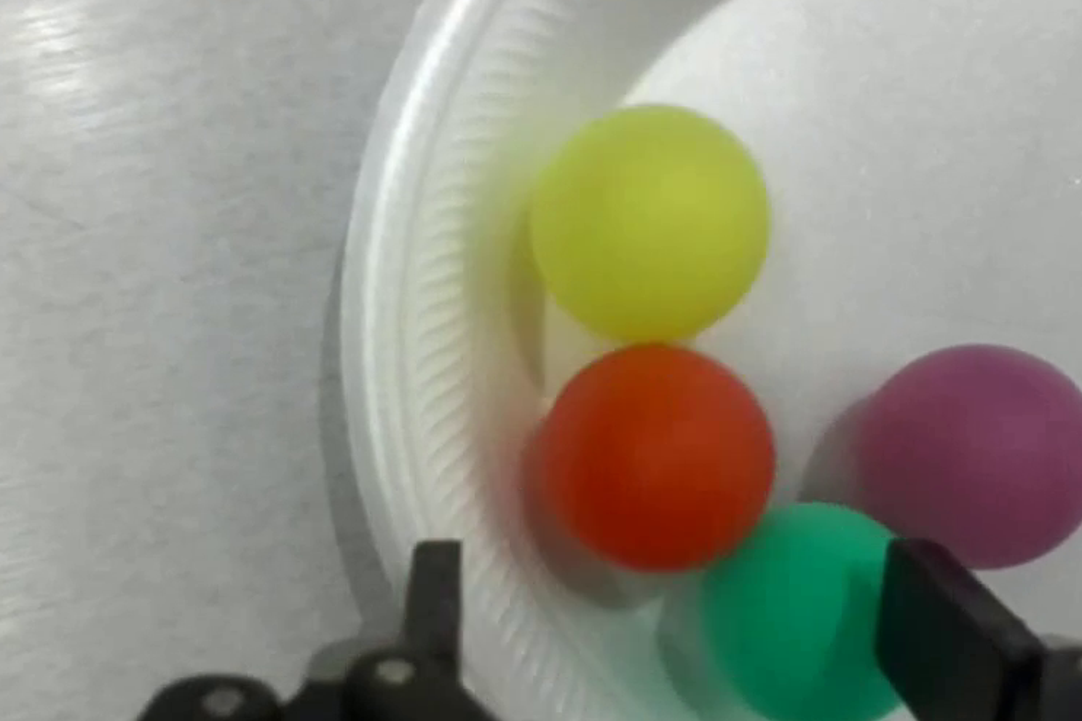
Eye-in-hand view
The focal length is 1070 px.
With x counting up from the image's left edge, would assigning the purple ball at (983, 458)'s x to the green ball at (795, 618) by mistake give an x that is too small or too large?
too large
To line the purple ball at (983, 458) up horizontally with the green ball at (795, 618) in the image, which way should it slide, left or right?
left
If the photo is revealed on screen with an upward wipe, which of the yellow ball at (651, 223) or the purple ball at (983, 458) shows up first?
the purple ball
